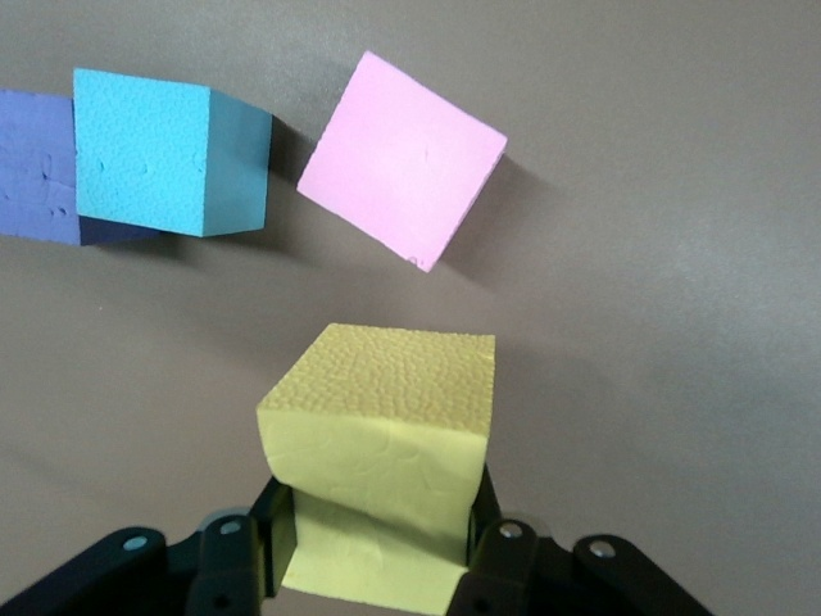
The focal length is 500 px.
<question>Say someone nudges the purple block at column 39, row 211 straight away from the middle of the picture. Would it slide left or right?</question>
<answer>left</answer>
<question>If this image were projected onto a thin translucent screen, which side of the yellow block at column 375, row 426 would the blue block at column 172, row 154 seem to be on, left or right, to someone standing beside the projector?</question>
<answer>left</answer>
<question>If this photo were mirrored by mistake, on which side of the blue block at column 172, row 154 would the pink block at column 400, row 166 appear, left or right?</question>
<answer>left</answer>
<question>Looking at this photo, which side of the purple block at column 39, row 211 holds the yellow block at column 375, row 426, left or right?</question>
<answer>right</answer>
